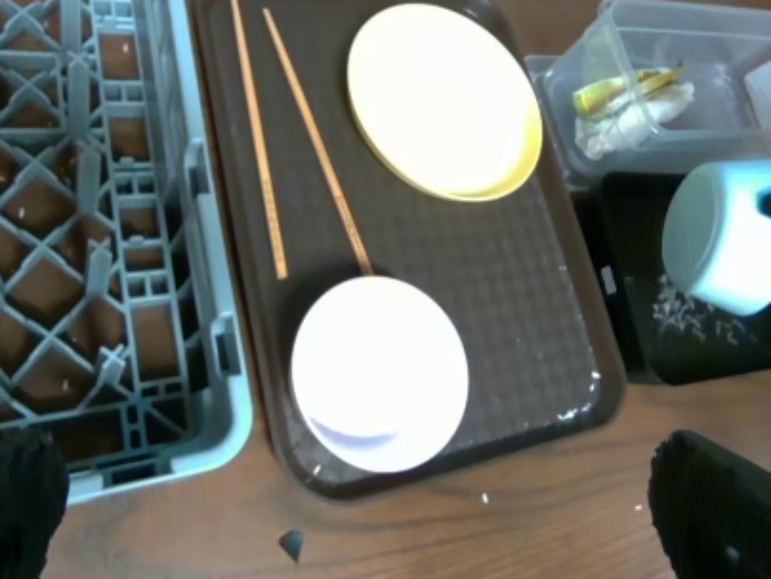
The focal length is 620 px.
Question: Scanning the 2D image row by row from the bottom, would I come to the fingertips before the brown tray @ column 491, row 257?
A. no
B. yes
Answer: B.

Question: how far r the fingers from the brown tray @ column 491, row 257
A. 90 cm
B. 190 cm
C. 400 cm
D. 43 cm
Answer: D.

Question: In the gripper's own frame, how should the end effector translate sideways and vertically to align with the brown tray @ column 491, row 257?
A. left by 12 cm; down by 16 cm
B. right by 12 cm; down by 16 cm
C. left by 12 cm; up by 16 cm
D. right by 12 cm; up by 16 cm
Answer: B.

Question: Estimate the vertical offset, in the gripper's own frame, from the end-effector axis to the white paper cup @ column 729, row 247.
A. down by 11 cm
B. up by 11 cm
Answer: A.

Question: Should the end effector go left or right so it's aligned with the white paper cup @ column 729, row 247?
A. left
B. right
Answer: B.

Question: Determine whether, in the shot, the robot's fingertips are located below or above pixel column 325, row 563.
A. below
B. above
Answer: B.

